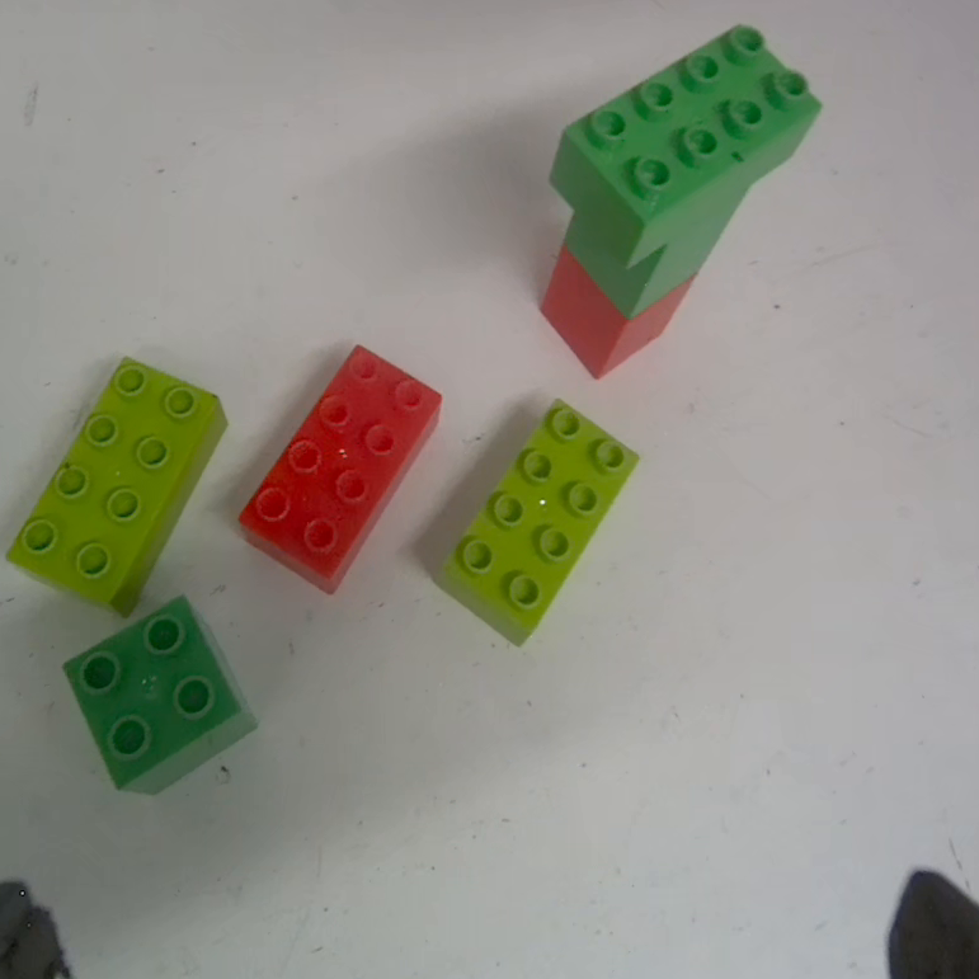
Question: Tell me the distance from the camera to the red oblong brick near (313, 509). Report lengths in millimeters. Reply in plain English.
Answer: Roughly 247mm from the viewpoint.

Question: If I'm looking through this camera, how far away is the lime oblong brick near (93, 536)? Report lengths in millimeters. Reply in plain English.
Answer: 237mm from the camera.

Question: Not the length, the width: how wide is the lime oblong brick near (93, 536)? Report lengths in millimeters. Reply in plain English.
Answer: 35mm

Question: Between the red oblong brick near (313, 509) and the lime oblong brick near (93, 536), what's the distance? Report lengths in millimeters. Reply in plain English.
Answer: They're about 60mm apart.

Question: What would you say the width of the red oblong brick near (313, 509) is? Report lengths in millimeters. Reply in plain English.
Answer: I'd estimate 32mm.

